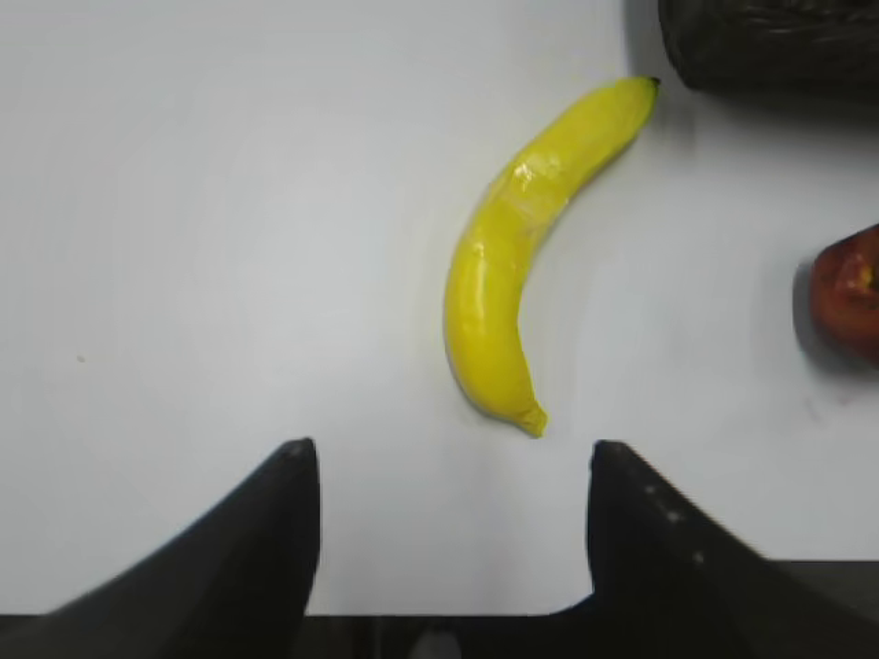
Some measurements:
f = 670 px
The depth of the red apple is 301 millimeters.
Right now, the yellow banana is 186 millimeters from the gripper tips.
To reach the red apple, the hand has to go right.
